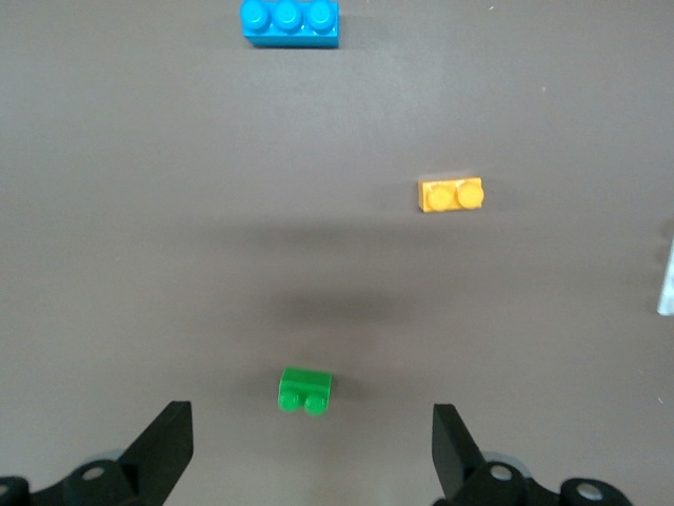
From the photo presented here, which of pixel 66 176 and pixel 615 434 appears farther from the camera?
pixel 615 434

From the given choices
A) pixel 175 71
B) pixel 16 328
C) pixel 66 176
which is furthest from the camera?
pixel 16 328

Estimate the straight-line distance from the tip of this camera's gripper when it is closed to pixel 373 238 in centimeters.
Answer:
33.6

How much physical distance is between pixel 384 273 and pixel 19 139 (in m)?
0.450

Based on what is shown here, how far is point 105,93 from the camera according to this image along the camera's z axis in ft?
1.469

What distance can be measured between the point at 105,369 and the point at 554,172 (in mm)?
615

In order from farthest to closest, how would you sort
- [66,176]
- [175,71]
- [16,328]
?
[16,328], [66,176], [175,71]

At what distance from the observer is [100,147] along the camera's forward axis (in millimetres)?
464

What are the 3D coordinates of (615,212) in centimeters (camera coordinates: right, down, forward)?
(32.1, -5.3, 47.2)

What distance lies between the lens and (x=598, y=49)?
42.7 cm

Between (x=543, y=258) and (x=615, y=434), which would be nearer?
(x=543, y=258)

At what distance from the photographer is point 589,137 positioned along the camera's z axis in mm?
450

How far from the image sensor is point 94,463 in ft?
0.347

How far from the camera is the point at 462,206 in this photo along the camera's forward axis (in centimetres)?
42.2

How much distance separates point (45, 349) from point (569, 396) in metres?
0.697

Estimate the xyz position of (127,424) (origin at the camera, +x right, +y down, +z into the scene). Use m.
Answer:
(-0.296, 0.233, 0.565)

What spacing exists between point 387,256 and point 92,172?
359mm

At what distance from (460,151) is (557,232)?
6.01 inches

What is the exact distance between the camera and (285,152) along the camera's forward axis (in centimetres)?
46.2

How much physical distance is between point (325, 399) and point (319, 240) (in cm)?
19.6

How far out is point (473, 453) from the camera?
0.114 m

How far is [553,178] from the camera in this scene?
0.463 m

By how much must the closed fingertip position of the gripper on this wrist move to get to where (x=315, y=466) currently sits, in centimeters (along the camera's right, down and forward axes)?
(-2.5, 23.5, 41.3)

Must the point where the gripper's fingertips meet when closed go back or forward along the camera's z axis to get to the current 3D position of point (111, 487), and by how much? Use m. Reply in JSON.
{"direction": "back", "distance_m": 0.066}

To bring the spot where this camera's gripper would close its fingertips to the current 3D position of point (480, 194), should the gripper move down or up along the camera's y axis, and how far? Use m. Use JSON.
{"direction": "up", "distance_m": 0.127}

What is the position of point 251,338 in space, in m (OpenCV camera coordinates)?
(-0.115, 0.104, 0.525)

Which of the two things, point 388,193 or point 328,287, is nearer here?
point 388,193
